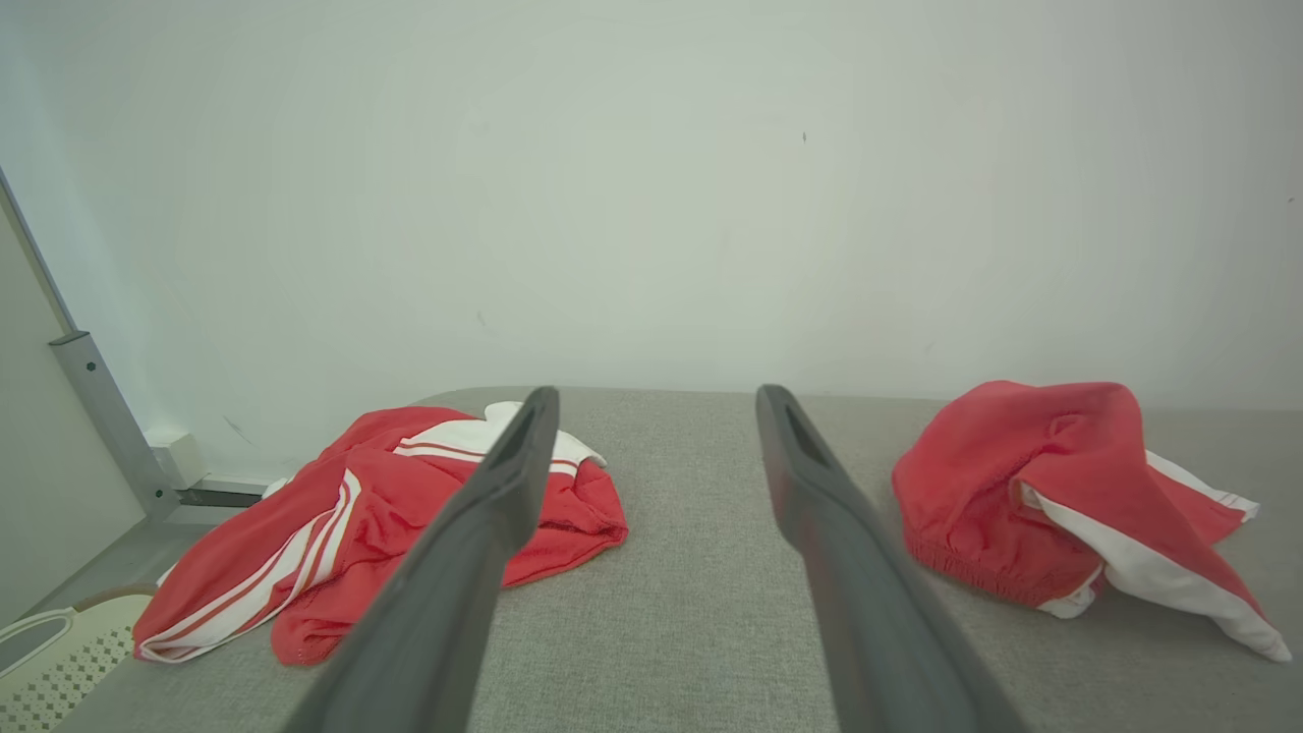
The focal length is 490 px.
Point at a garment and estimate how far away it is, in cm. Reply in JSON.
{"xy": [1060, 490], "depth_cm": 21.8}
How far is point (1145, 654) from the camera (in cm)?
23.5
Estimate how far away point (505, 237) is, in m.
0.61
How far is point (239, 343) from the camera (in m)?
0.71
